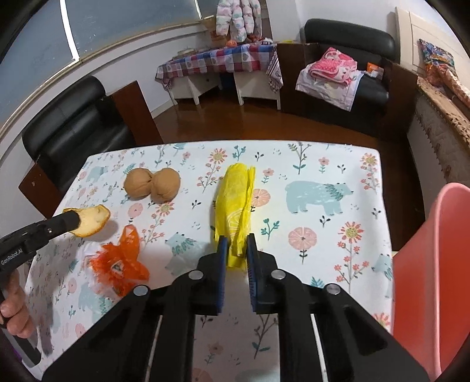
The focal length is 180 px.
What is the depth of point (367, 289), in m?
0.09
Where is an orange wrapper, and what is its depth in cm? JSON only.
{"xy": [116, 267], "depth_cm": 10.8}
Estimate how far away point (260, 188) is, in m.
0.17
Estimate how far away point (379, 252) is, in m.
0.10
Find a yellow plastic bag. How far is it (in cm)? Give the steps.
Pixel: (235, 192)
Endpoints: (215, 213), (250, 216)
Span in pixels = √((250 − 215)² + (216 − 213)²) = 35 px
True span ≈ 2.8 cm
Depth = focal length × true span ÷ span in pixels = 180 × 2.8 ÷ 35 = 14.4 cm
